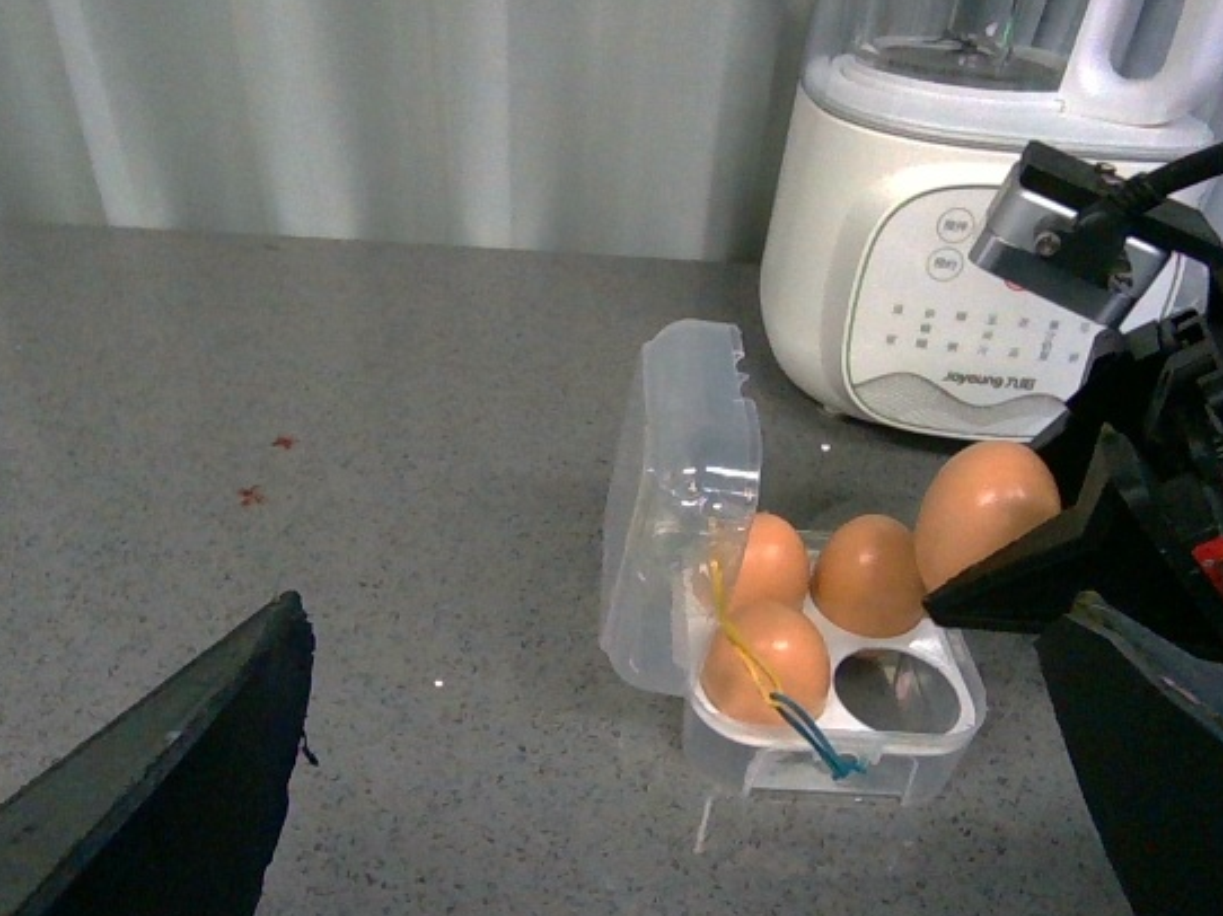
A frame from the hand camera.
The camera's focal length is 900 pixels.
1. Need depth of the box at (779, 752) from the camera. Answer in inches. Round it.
11in.
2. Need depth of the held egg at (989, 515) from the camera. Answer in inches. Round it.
10in.
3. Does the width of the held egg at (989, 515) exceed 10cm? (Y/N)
N.
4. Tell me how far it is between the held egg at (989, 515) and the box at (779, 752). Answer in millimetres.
99mm.
